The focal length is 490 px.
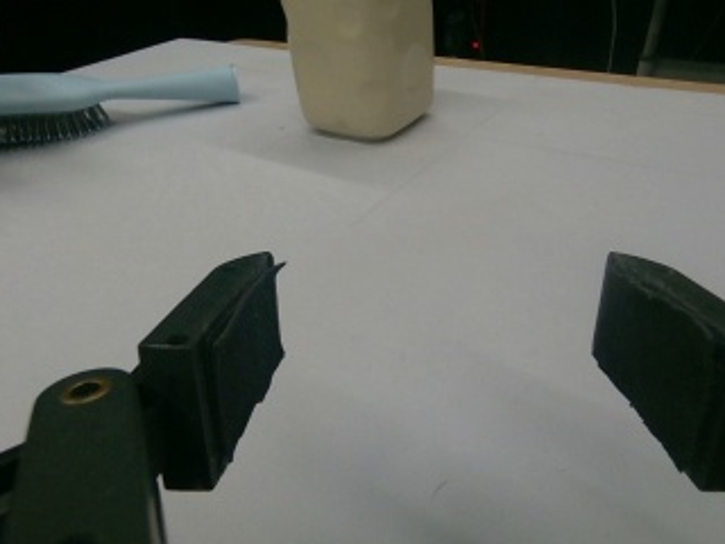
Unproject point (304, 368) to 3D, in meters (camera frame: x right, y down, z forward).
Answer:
(-0.021, 0.035, 0.182)

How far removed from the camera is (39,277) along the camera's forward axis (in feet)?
0.82

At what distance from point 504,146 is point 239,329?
0.28 meters

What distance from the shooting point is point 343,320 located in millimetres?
201

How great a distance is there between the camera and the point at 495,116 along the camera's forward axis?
36.0cm

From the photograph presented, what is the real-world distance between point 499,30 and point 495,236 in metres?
1.81

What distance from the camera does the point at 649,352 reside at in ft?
0.27

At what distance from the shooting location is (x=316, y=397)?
171 millimetres

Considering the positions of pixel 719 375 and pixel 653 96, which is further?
pixel 653 96

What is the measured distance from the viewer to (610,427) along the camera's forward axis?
0.486 ft

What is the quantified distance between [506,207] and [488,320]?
0.293 ft

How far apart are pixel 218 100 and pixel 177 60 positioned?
0.21 metres

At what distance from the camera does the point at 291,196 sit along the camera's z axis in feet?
0.95

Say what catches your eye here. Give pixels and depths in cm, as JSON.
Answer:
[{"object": "cup", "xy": [363, 69], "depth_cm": 30.6}, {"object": "hairbrush", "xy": [64, 100], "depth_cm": 38.9}]

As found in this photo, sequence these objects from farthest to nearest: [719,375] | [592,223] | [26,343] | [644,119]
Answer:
[644,119]
[592,223]
[26,343]
[719,375]

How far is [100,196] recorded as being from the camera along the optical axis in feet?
1.04

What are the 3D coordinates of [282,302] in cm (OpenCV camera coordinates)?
(-3.4, 1.3, 21.5)
